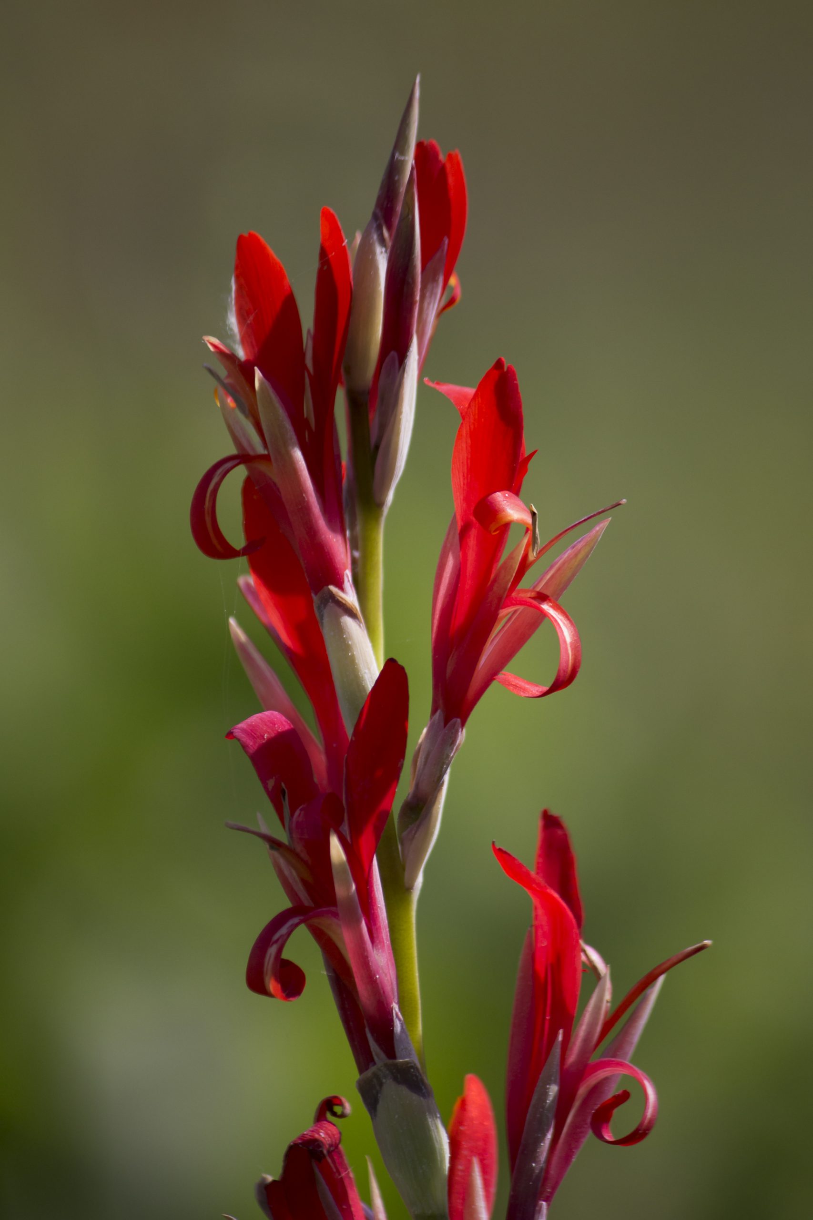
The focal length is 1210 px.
Q1. What's the span of the red flower at (335, 861) along its longest direction?
A1. 5.4 centimeters

Q2. What's the span of the canna flower at (486, 594) along its longest direction?
A2. 7.2 centimeters

Q3. How wide is the narrow red petal at (376, 760), for grasping purposes?
A3. 0.7 centimeters

Q4. What distance is there between the canna flower at (486, 594) and the red flower at (335, 861)?
A4. 4.1 centimeters

